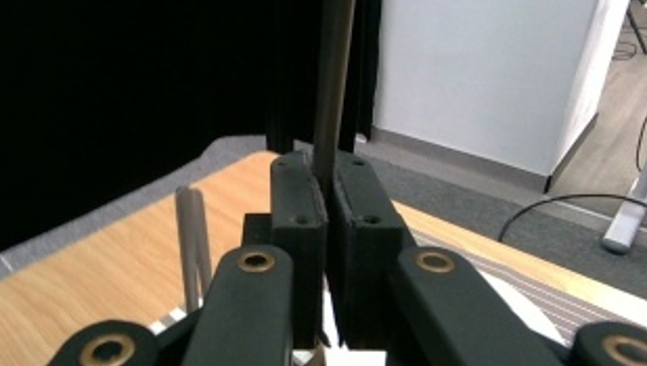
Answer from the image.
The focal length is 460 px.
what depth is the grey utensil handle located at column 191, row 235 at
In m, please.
Close to 0.252 m.
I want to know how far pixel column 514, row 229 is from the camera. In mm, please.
Roughly 1631 mm.
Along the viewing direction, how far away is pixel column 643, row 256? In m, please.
Somewhere near 1.509 m.
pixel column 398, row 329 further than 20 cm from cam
no
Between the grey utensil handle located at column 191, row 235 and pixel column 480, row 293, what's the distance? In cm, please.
My estimate is 20.9 cm.
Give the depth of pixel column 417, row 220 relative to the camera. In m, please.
Looks like 0.576 m.
